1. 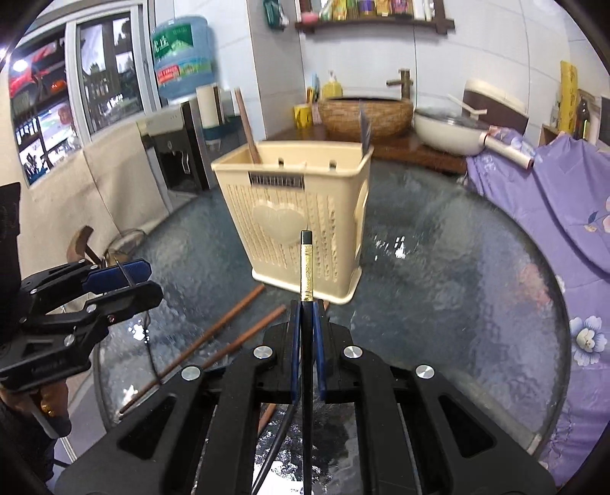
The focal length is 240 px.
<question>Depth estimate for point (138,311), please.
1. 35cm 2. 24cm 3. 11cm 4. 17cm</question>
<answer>3. 11cm</answer>
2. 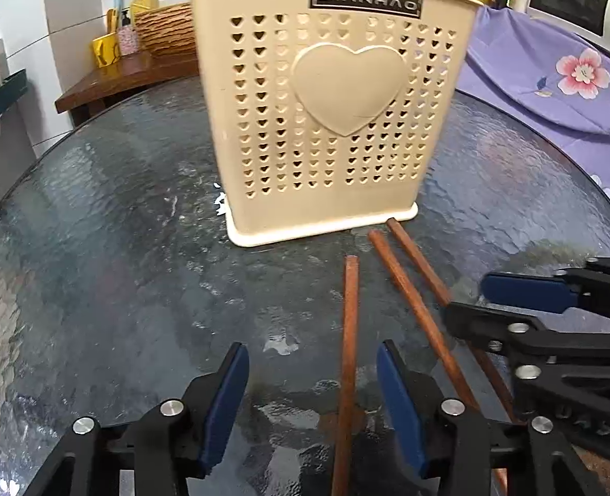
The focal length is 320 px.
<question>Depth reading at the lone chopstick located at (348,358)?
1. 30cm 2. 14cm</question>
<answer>2. 14cm</answer>
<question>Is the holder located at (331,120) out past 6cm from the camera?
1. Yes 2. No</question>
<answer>1. Yes</answer>
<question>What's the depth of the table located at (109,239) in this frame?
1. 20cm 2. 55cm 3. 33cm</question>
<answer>1. 20cm</answer>
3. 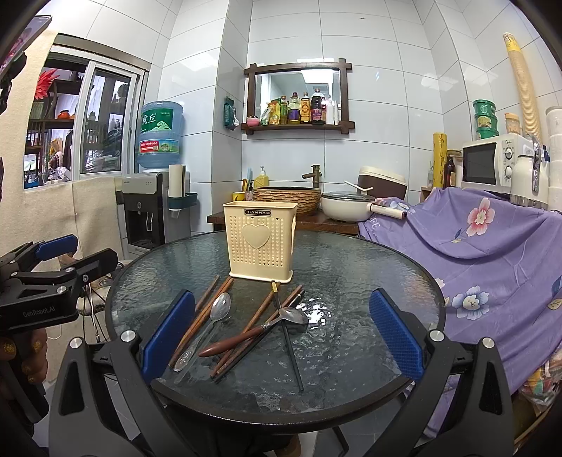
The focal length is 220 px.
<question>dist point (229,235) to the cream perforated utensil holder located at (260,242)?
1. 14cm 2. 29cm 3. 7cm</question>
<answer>3. 7cm</answer>
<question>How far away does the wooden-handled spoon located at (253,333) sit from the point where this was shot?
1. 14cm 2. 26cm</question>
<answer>2. 26cm</answer>
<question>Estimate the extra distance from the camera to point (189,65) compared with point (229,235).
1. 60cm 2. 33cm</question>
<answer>1. 60cm</answer>
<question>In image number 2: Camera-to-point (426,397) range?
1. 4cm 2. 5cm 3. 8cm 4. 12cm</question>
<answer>3. 8cm</answer>
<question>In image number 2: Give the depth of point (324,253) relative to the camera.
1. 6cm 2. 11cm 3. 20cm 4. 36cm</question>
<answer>3. 20cm</answer>
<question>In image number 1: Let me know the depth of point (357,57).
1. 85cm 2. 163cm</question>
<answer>1. 85cm</answer>
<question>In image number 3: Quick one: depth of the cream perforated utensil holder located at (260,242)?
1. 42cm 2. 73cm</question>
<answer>1. 42cm</answer>
